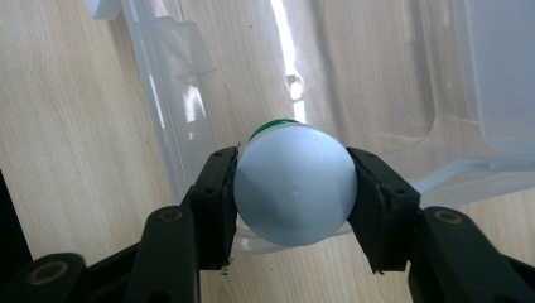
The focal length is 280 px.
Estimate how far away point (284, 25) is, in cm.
20.2
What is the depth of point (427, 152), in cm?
21.9
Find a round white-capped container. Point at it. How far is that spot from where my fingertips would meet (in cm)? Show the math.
Where the fingertips would meet: pixel (288, 167), depth ≈ 11.2 cm
Round white-capped container: pixel (293, 192), depth ≈ 8.7 cm
Forward = object depth − fingertip depth = 8.7 − 11.2 = -2.5 cm
Right of the fingertips ≈ -0.1 cm
Down from the fingertips ≈ 0.7 cm
Distance = √(forward² + right² + down²) = √((-2.5)² + (-0.1)² + 0.7²) = 2.6 cm
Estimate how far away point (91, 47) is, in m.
0.195
